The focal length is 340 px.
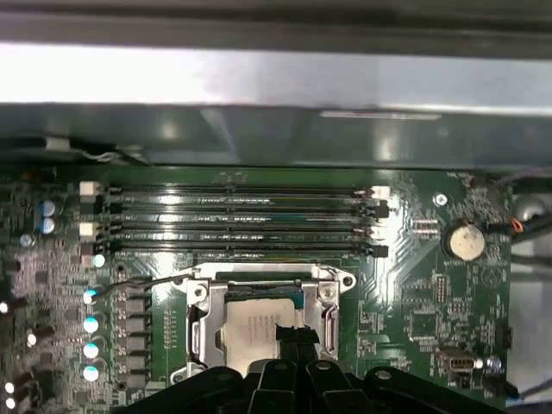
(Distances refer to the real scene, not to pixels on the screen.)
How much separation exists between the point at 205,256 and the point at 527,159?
16.6 centimetres

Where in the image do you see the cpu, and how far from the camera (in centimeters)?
(255, 324), 18.5 centimeters

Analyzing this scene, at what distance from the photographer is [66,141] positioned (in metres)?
0.147

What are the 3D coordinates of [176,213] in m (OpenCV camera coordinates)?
(-0.054, 0.001, 0.189)

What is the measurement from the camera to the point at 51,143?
14.1cm

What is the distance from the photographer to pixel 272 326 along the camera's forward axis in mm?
185

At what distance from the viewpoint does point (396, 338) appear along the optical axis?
7.77 inches

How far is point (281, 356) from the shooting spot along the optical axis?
13.5 cm

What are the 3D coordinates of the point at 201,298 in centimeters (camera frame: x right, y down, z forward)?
(-4.0, 4.8, 18.7)

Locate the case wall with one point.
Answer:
(276, 130)

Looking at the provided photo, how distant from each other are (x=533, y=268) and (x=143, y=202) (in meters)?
0.242

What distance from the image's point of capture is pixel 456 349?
196 mm

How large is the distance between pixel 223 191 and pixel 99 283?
8.6 centimetres

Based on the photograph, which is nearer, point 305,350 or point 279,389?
point 279,389

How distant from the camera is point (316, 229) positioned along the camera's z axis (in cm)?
19.1

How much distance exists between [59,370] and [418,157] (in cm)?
22.2

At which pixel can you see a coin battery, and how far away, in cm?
(466, 240), 19.1 cm

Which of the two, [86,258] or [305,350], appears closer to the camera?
[305,350]

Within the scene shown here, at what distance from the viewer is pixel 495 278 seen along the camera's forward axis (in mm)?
199

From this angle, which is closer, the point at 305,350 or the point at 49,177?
the point at 305,350
